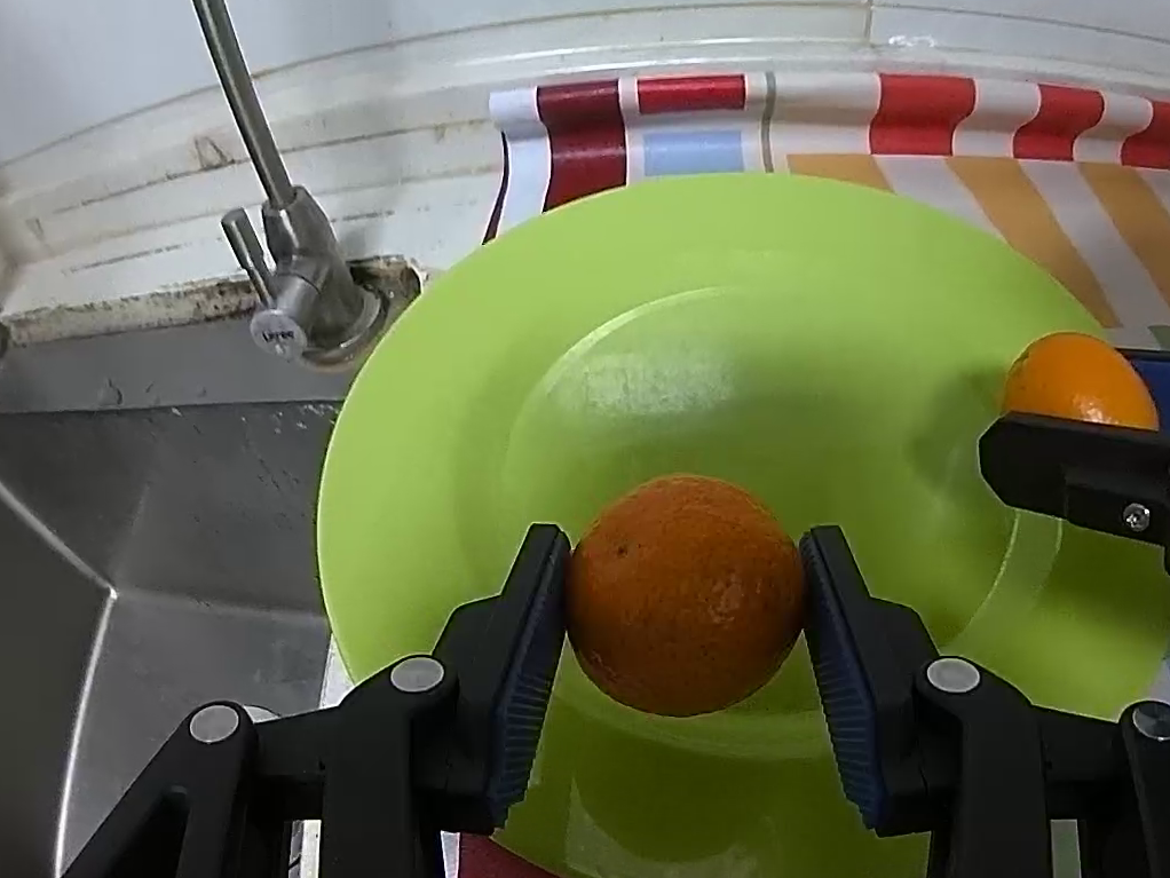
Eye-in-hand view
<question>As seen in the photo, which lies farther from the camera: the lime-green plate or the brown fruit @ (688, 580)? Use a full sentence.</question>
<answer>From the camera's viewpoint, the farther of the lime-green plate and the brown fruit @ (688, 580) is the lime-green plate.</answer>
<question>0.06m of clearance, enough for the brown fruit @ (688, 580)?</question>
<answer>Yep.</answer>
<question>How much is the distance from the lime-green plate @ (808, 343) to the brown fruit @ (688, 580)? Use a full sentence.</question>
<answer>The lime-green plate @ (808, 343) and the brown fruit @ (688, 580) sit about 0.119m from each other.</answer>
